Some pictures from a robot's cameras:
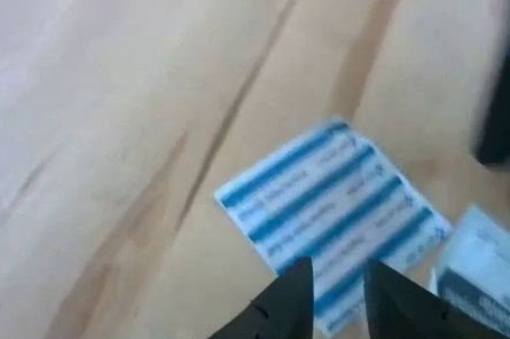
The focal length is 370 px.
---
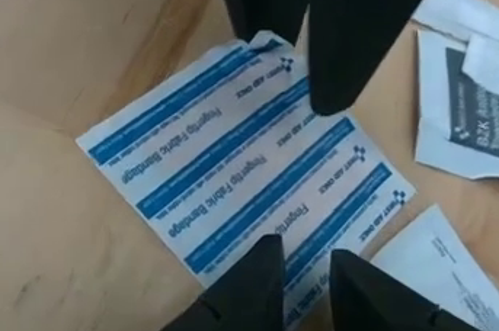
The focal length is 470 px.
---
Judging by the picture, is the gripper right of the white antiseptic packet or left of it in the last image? left
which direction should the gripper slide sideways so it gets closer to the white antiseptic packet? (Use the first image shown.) right
